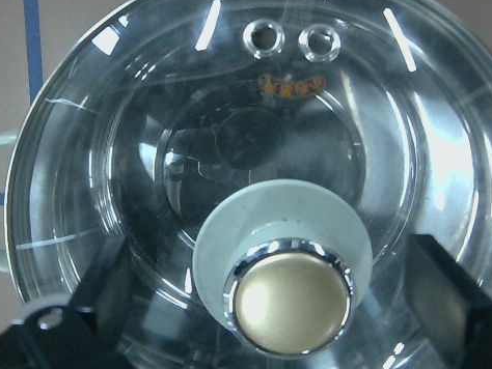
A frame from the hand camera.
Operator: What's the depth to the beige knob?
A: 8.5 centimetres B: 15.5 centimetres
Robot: B
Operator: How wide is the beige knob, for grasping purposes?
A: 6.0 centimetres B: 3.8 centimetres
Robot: B
